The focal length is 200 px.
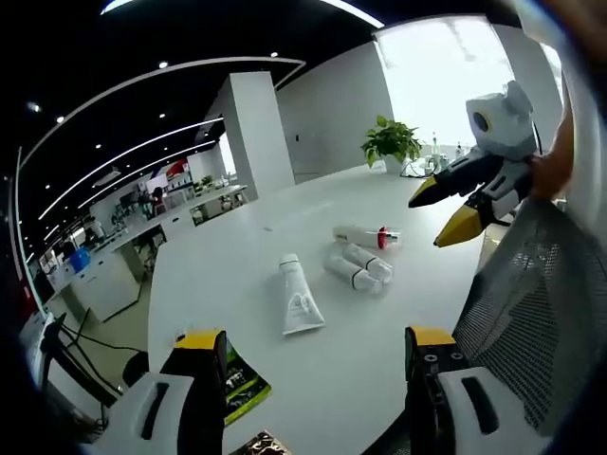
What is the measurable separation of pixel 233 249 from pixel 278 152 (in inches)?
101.75

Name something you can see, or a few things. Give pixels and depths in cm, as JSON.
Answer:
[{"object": "red-collared bottle", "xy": [365, 236], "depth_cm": 41.7}, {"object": "white tube", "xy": [299, 295], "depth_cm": 30.7}, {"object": "white worktop", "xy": [398, 209], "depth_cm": 58.6}]

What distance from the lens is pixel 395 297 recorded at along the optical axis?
275 millimetres

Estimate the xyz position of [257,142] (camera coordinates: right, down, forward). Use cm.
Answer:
(-79.1, -137.4, 253.3)

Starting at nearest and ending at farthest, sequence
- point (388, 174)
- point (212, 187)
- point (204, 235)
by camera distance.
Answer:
point (204, 235)
point (388, 174)
point (212, 187)

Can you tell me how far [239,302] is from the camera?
0.340 metres

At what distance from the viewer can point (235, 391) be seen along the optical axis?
6.94 inches

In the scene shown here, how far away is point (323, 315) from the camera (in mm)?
279

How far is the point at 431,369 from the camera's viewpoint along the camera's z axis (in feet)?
0.203

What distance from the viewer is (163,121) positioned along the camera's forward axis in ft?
9.302

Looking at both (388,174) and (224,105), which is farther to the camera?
(224,105)

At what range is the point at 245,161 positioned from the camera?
8.531 ft

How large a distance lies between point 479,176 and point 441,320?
0.188 m

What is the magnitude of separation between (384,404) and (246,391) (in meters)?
0.156

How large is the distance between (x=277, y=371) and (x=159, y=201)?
12.652 ft

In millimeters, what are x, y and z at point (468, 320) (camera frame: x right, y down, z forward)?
(211, 111, 195)

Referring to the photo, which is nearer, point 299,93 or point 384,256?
point 384,256

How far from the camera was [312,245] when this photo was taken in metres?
0.490
